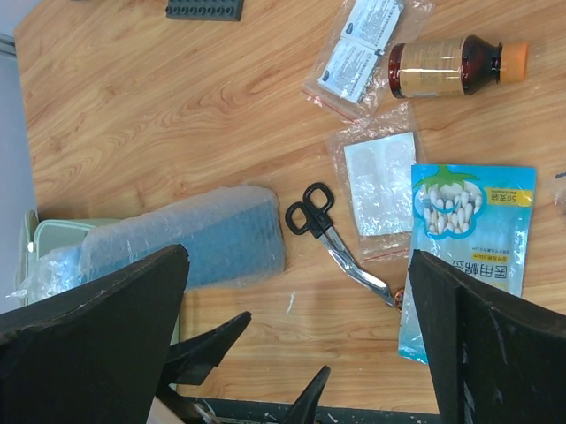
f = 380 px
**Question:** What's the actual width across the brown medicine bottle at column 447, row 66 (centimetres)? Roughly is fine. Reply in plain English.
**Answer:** Just about 4 centimetres.

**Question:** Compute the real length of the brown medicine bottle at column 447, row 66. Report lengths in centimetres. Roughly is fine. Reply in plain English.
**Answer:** I'd put the brown medicine bottle at column 447, row 66 at 10 centimetres.

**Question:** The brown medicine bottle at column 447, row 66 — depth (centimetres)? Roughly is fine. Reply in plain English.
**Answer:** 28 centimetres or so.

